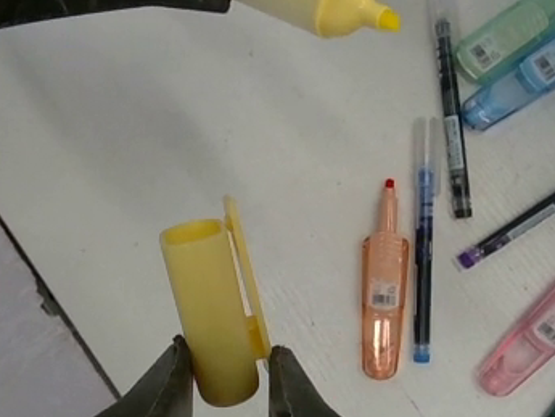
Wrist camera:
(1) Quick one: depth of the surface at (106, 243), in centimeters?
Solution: Around 41.3cm.
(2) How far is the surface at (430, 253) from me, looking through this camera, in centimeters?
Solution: Around 36.5cm.
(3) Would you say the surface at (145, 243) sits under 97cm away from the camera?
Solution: Yes.
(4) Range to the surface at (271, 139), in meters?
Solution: Around 0.395m.
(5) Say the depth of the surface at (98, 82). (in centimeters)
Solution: Around 42.0cm.
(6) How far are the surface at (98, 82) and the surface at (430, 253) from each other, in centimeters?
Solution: Around 23.7cm.
